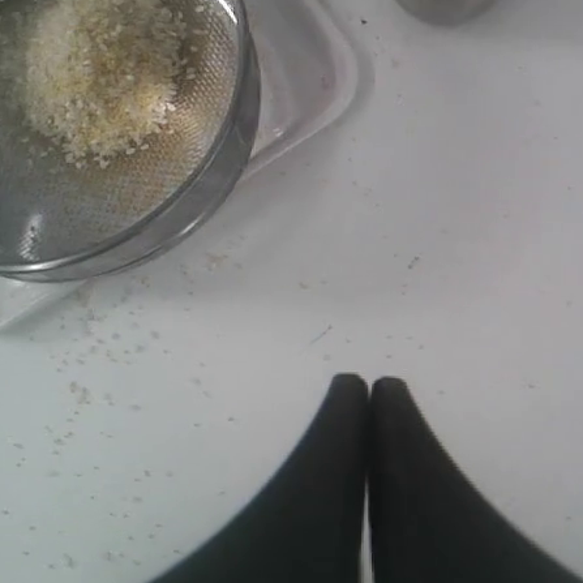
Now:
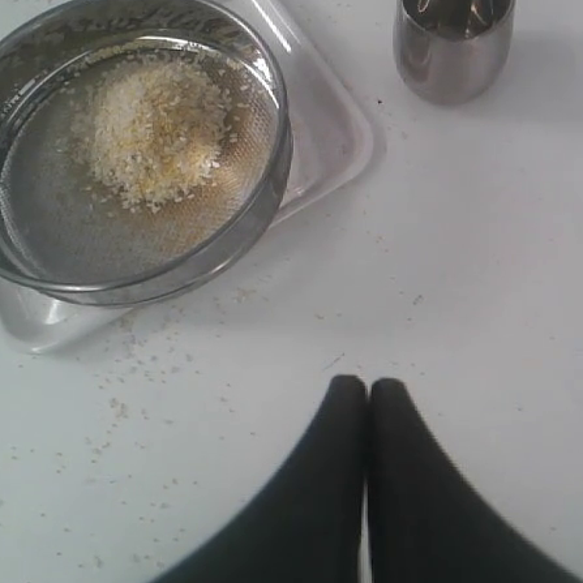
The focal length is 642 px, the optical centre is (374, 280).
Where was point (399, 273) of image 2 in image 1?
[391, 231]
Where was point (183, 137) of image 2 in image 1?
[129, 75]
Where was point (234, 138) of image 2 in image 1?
[191, 74]
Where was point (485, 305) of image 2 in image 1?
[490, 267]
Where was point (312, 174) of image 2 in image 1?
[286, 114]
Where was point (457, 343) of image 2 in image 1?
[457, 312]
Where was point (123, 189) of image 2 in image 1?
[65, 140]
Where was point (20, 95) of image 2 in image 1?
out of view
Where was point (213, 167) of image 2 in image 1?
[168, 110]
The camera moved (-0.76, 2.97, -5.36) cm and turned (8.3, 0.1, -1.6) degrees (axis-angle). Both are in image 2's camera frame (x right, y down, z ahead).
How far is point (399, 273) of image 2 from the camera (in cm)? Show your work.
Same point in image 1: (391, 231)
Lens distortion: small
Without the rotation = (391, 231) rotated by (-8.3, -0.1, 1.6) degrees = (390, 325)
Shift in y = 325 - 273 = 52 px
Pixels from centre = 325 - 280 = 45 px
Depth = (focal length * move down - pixels from centre * move ahead) / shift = (642 * 2.97 - 45 * (-5.36)) / 52 = (1906.74 - (-241.2)) / 52 = 2147.94 / 52 = 41.3 cm
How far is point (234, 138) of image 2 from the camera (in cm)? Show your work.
Same point in image 1: (191, 74)
Lens distortion: small
Without the rotation = (191, 74) rotated by (-8.3, -0.1, 1.6) degrees = (201, 168)
Shift in x = 201 - 234 = -33 px
Pixels from centre = 201 - 374 = -173 px
Depth = (focal length * move right - pixels from centre * move ahead) / shift = (642 * (-0.76) - (-173) * (-5.36)) / (-33) = (-487.92 - 927.28) / (-33) = -1415.2 / (-33) = 42.9 cm
